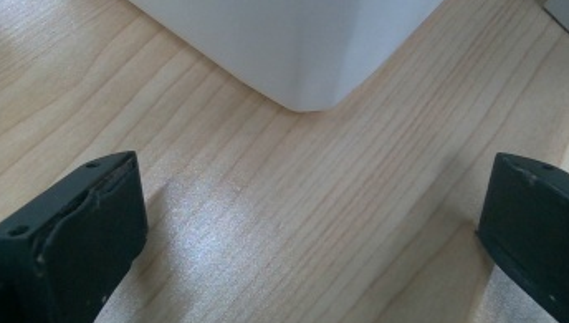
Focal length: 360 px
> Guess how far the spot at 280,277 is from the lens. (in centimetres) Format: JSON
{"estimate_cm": 9.5}
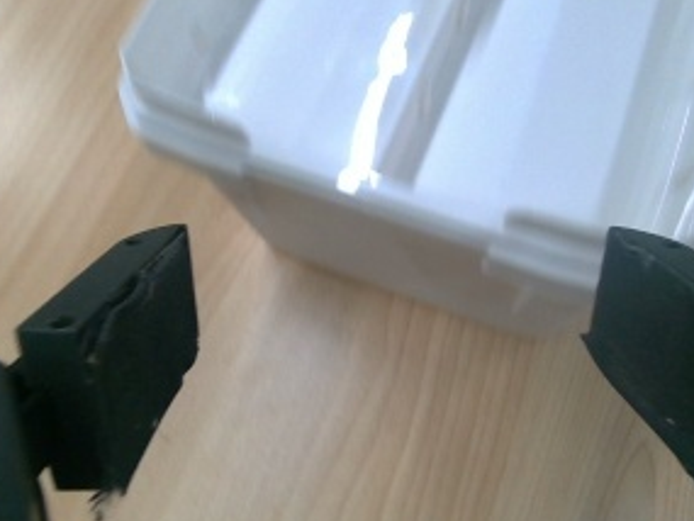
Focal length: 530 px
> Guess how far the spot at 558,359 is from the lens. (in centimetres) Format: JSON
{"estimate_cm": 25.0}
